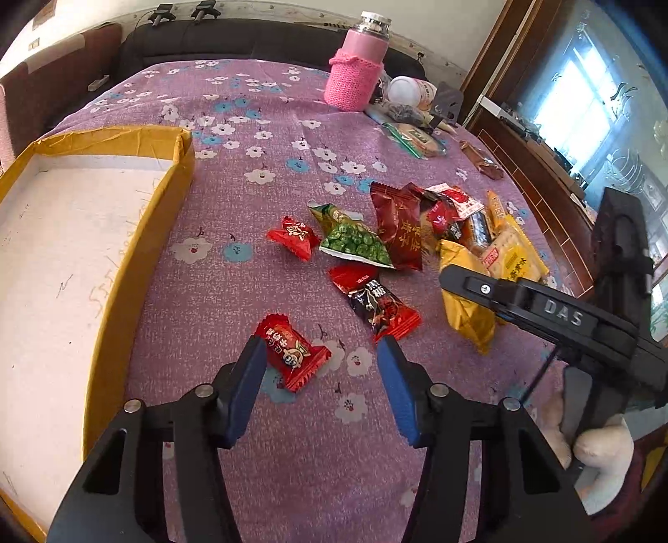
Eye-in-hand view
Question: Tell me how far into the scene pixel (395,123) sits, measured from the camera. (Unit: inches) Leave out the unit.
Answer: 13.7

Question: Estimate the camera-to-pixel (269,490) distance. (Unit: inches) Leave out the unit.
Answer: 3.5

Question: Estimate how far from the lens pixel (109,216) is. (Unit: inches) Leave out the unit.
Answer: 5.5

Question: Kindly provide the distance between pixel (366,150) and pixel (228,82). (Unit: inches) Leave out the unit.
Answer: 11.5

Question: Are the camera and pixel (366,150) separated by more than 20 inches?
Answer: no

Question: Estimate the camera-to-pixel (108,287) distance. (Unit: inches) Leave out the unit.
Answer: 4.6

